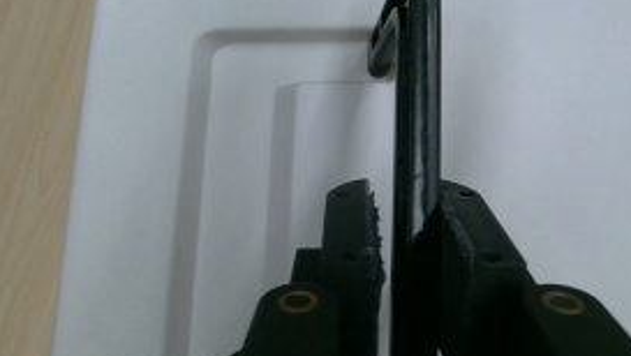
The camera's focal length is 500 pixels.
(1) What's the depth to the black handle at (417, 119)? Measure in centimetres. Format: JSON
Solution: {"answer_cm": 9.1}
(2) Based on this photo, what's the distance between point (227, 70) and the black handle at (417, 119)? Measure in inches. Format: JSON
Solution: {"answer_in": 3.1}
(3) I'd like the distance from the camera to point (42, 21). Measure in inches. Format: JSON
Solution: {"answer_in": 13.2}
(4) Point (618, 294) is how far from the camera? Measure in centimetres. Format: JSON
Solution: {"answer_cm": 11.4}
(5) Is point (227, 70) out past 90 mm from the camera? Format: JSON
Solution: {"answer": true}
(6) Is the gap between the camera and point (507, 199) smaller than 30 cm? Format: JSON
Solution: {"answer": true}
